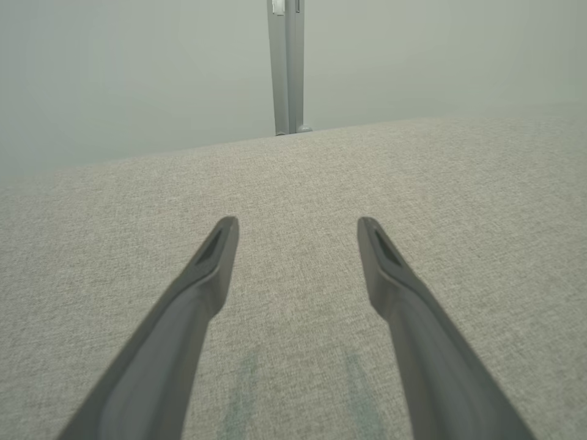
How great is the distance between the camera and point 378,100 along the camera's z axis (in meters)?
0.700

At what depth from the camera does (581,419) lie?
0.125 meters

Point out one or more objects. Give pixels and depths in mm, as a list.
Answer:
- grey upright post (287, 66): 596 mm

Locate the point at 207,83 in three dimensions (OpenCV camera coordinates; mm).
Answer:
(-167, -266, 564)

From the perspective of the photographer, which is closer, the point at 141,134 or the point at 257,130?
the point at 141,134

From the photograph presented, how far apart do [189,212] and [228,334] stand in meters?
0.110

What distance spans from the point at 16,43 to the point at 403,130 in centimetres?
61.8

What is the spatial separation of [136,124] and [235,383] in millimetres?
583

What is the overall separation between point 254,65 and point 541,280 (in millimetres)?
565

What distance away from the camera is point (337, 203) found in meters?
0.235

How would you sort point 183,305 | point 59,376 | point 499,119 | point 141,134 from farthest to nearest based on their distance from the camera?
point 141,134 > point 499,119 > point 59,376 > point 183,305

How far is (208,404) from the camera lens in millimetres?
130

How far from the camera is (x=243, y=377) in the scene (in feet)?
0.454

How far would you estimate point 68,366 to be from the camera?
5.56 inches

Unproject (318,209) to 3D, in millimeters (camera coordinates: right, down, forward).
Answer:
(19, -8, 228)

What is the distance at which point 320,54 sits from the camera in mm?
600

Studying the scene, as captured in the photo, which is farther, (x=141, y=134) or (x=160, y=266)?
(x=141, y=134)

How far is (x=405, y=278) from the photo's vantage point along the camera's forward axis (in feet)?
0.257
